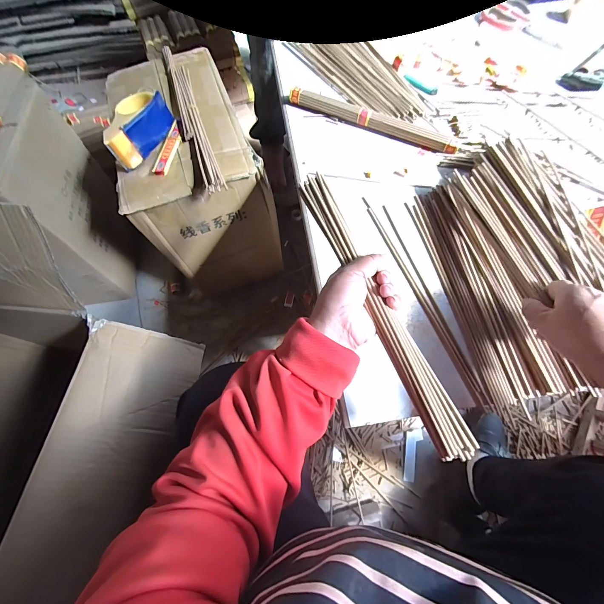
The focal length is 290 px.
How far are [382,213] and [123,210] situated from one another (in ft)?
1.494

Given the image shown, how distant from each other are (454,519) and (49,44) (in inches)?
83.27

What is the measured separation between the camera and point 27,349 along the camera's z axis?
63.4 centimetres

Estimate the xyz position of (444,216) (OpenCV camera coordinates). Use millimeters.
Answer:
(216, -130, 443)

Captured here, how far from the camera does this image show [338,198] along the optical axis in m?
0.467

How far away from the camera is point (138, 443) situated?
1.324 ft

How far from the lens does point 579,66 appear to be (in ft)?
1.825

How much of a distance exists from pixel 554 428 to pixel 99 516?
933 millimetres

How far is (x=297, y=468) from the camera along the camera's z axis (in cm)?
25.8

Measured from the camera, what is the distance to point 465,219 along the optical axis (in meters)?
0.431

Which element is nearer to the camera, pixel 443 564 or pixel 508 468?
pixel 443 564

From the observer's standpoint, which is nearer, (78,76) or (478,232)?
(478,232)

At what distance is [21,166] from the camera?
21.57 inches

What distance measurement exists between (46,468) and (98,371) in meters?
0.119

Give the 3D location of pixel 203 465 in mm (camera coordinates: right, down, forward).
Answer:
(-82, 137, 244)

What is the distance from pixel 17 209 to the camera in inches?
13.07

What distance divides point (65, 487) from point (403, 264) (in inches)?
20.42

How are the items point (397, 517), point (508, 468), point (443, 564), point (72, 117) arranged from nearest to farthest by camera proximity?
point (443, 564) → point (508, 468) → point (397, 517) → point (72, 117)

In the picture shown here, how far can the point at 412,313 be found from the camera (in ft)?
1.293

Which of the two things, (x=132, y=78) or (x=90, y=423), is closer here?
(x=90, y=423)

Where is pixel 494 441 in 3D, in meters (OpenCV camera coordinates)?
(0.441, 0.318, 0.670)

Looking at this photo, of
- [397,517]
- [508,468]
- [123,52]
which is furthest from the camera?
[123,52]

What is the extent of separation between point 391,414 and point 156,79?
818mm
